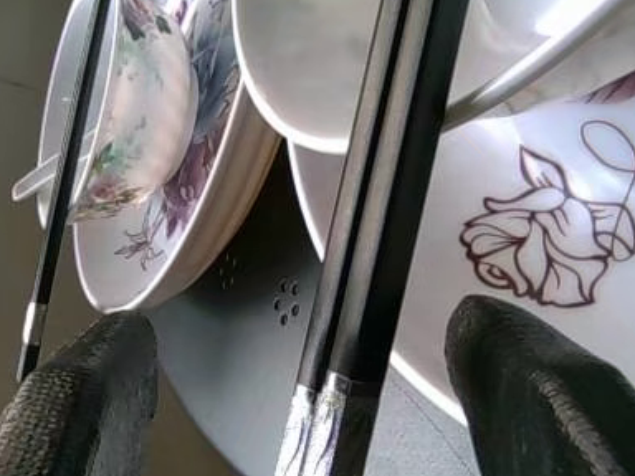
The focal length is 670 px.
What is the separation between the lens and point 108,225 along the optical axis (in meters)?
0.350

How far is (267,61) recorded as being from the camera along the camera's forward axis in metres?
0.164

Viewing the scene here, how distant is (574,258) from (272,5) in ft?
0.301

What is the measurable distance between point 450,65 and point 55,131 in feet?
1.047

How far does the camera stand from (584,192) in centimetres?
14.5

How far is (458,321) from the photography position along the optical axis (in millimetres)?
114

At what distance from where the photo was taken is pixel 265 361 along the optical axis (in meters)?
0.238

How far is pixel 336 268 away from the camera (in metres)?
0.092

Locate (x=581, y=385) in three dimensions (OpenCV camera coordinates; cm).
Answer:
(2.9, 1.7, 7.7)

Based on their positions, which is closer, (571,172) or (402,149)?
(402,149)

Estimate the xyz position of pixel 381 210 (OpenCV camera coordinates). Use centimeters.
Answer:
(0.8, -0.3, 9.0)

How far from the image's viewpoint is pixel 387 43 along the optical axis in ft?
0.310

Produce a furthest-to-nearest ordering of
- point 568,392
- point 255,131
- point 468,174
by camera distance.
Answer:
1. point 255,131
2. point 468,174
3. point 568,392

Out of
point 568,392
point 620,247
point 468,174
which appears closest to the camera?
point 568,392

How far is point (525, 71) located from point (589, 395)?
0.136 feet

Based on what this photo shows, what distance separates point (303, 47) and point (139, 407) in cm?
10.7

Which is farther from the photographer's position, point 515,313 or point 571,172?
point 571,172

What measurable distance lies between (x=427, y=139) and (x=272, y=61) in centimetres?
8.3

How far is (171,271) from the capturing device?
0.238 meters

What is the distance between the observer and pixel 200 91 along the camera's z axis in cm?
31.4

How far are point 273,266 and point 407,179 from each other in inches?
6.15

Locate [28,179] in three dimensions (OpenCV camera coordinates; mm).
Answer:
(-159, -32, 356)

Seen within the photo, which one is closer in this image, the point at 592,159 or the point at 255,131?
the point at 592,159
